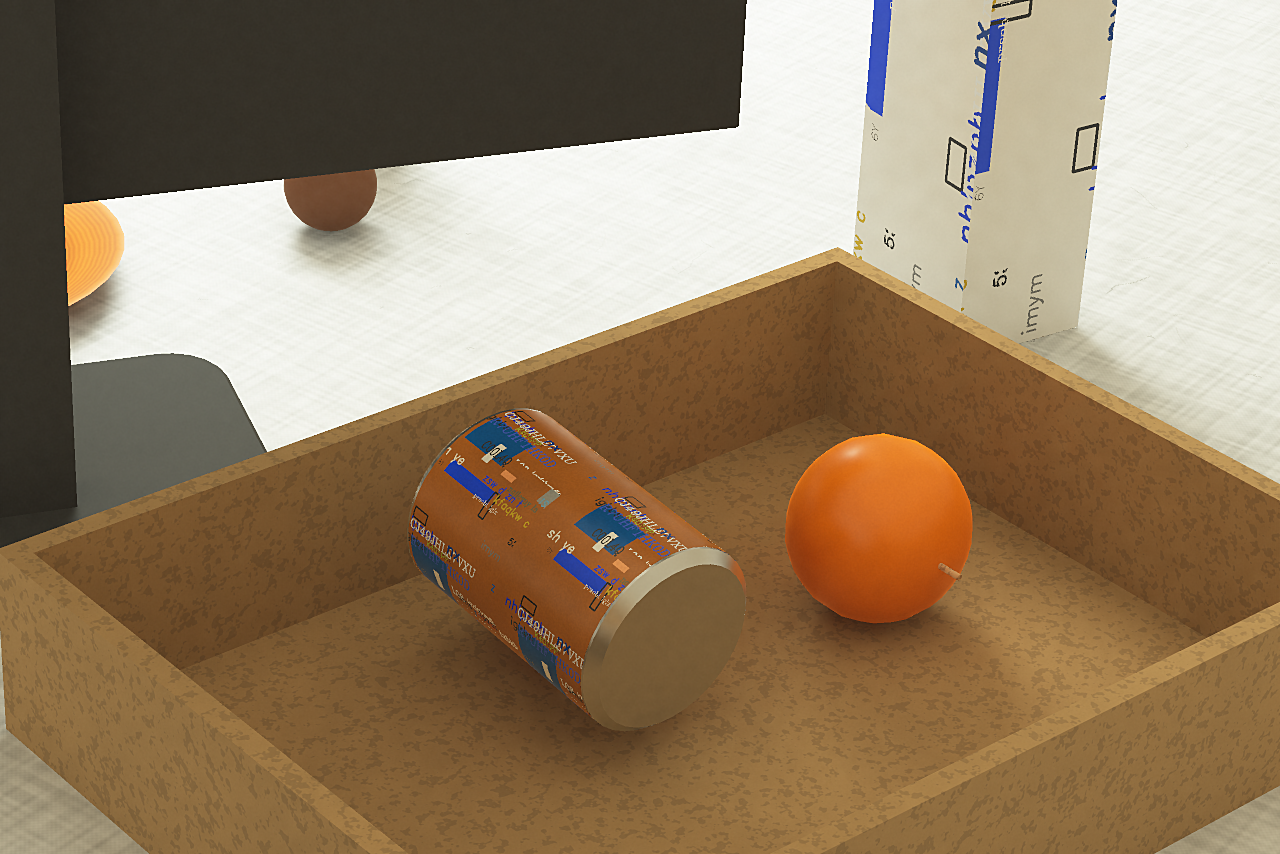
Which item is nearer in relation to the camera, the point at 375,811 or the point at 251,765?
the point at 251,765

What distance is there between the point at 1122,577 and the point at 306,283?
41.0 cm

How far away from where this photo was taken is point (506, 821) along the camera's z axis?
116.8 cm

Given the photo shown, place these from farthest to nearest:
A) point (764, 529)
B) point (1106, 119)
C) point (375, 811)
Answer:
point (1106, 119) > point (764, 529) > point (375, 811)

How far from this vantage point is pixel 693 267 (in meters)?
1.546

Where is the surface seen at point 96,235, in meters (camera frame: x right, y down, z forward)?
(-0.243, -0.086, 1.519)

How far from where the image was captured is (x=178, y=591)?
122.3cm

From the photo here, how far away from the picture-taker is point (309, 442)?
1244 millimetres

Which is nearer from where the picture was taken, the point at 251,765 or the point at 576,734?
the point at 251,765

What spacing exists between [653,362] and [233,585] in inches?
7.98

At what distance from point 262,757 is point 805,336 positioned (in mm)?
402

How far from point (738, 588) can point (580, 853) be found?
109 millimetres

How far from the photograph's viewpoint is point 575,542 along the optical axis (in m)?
1.169

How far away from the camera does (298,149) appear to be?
4.299 ft

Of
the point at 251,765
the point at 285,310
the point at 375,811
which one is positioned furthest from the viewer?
the point at 285,310

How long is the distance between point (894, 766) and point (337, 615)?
22.1cm

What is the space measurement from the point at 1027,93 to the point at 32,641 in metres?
0.501

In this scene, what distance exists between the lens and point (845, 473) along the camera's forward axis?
1.255 metres

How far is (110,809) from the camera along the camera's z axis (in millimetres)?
1162

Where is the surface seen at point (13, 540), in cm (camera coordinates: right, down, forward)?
(-24.0, 4.3, 129.9)

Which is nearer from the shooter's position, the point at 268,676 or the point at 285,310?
the point at 268,676

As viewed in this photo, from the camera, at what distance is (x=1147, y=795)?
3.788 feet

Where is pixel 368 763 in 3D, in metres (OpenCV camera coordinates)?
(-0.096, 0.118, 1.194)
